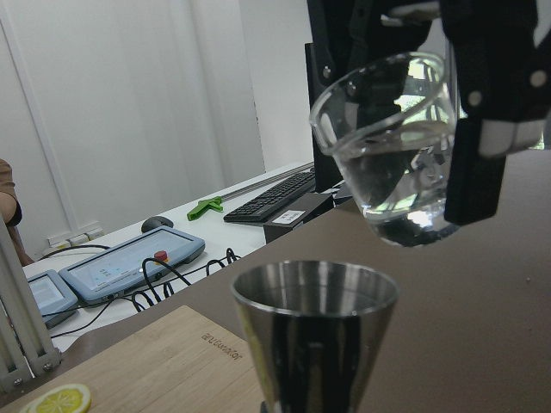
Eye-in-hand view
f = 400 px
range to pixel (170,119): 268.9 cm
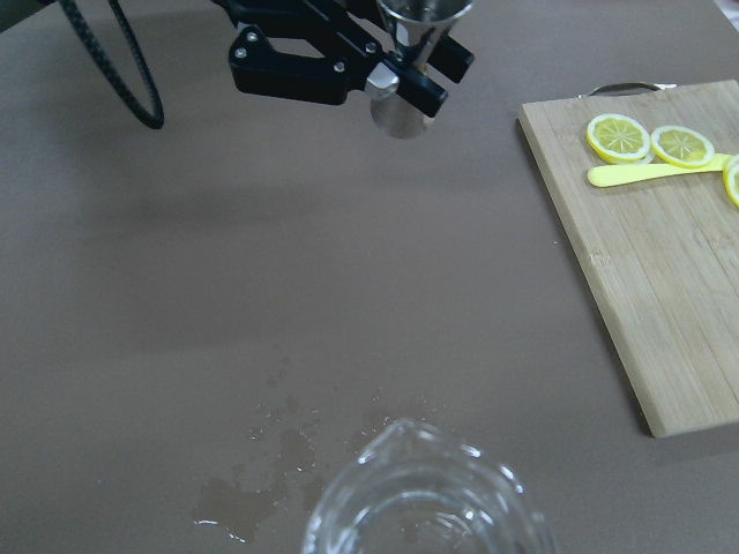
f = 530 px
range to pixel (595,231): 45.8 cm
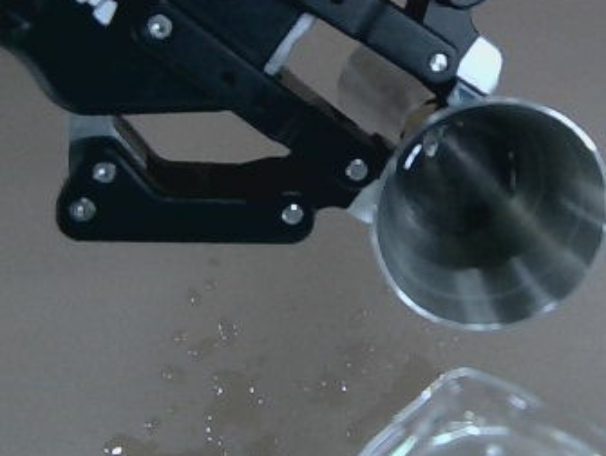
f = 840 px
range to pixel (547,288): 16.7 cm
